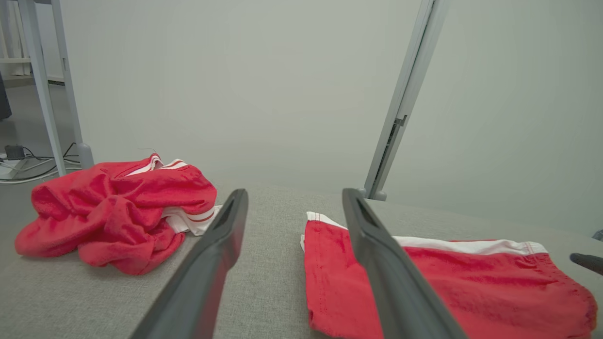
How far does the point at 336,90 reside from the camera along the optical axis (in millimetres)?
699

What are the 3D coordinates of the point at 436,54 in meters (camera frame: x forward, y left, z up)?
(0.659, -0.373, 0.318)

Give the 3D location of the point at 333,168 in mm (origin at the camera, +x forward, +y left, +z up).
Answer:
(790, -105, 4)

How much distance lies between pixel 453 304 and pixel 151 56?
84.6 cm

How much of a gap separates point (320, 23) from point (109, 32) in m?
0.575

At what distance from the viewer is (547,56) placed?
64.7cm

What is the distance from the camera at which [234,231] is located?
81 mm

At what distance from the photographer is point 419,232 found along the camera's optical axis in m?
0.380

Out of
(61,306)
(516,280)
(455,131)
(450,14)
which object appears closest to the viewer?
(61,306)

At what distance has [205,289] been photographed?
61mm

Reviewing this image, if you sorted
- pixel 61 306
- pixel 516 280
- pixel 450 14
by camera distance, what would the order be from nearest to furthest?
pixel 61 306 → pixel 516 280 → pixel 450 14

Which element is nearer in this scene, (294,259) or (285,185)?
(294,259)

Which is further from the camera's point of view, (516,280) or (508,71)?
(508,71)

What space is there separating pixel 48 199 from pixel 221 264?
0.347 metres

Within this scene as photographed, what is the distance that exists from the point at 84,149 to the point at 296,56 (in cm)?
75.0

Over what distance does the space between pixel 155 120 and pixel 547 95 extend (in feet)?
3.905

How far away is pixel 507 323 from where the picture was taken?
0.682ft

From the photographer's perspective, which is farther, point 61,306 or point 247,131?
point 247,131

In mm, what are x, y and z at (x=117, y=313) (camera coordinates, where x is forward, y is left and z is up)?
(194, 160, -125)

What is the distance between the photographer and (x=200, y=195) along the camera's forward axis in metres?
0.283

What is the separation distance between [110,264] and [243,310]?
0.450 ft

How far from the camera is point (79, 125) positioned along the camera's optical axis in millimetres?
738

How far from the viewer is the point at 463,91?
69.2cm
